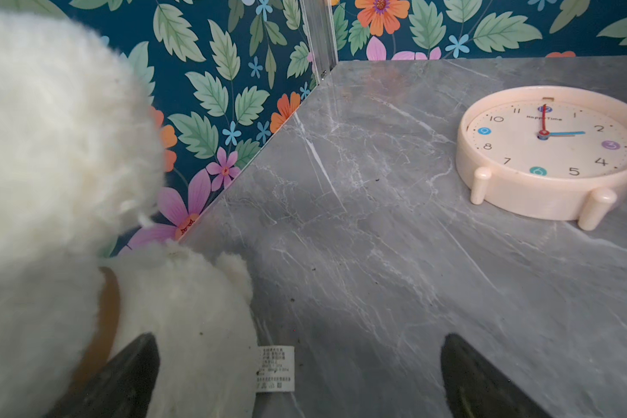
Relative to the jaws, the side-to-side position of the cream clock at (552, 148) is 19.4 cm right.
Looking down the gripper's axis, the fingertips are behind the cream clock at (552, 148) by 15.1 cm.
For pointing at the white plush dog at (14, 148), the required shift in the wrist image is up.
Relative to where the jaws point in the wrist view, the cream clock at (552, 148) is 1.0 cm up.
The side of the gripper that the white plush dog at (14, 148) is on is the left.
